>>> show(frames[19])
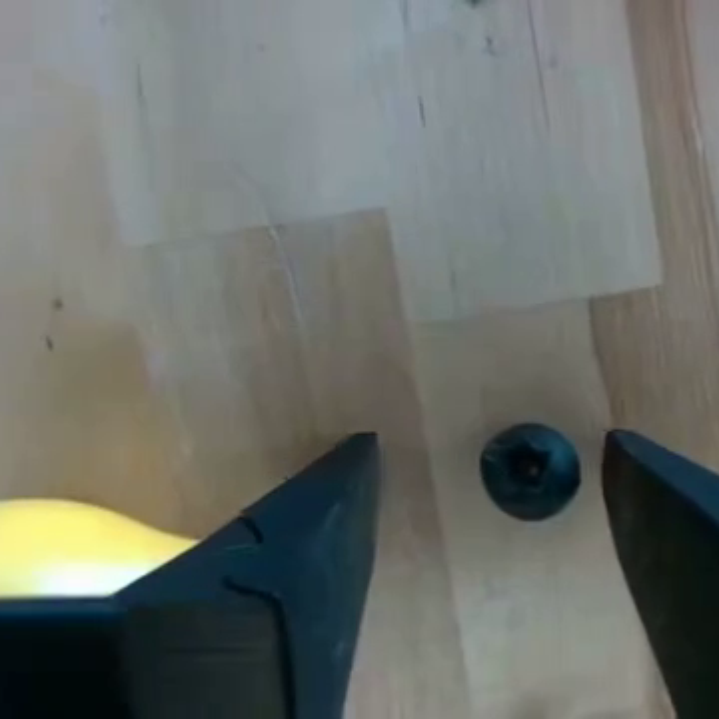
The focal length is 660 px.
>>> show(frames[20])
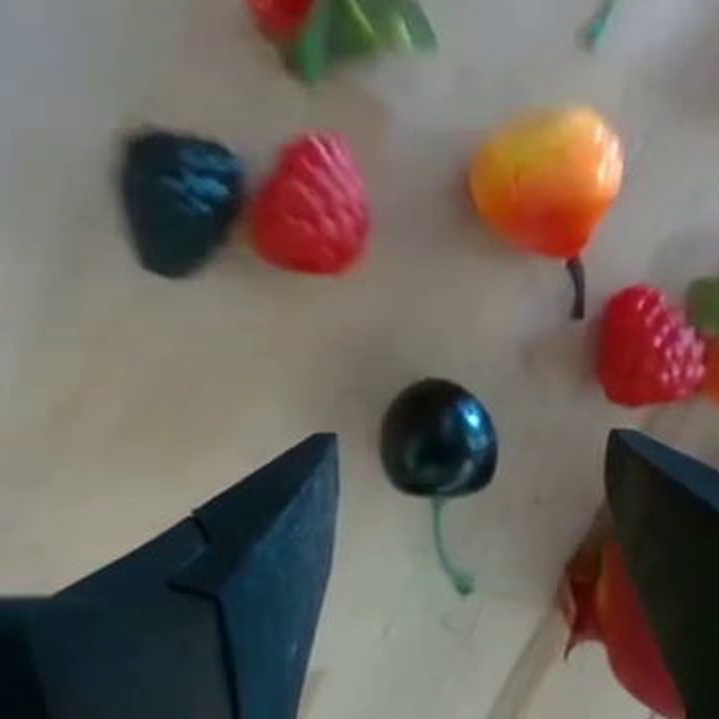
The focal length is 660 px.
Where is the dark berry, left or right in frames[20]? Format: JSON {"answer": "left"}
